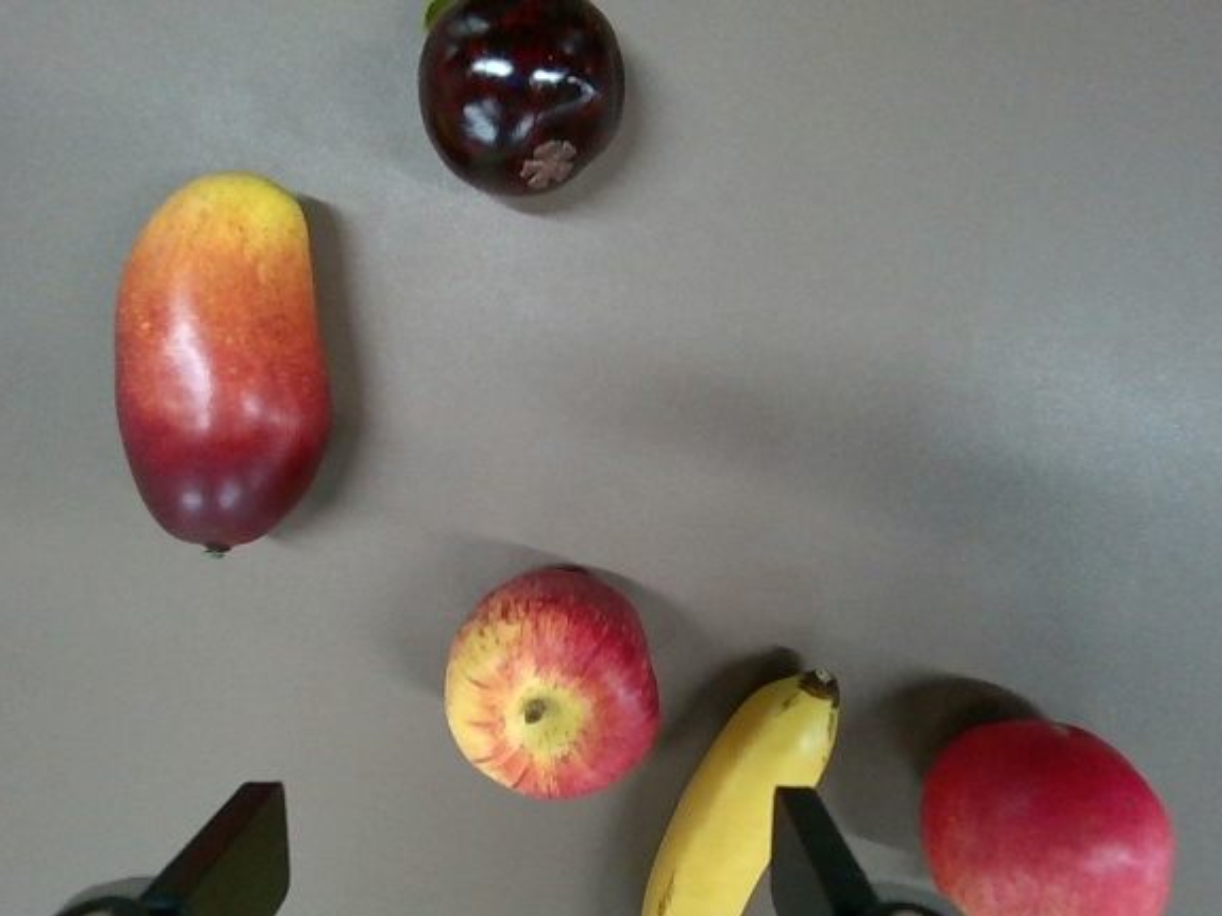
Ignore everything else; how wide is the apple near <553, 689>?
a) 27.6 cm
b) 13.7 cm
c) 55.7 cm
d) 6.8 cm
d

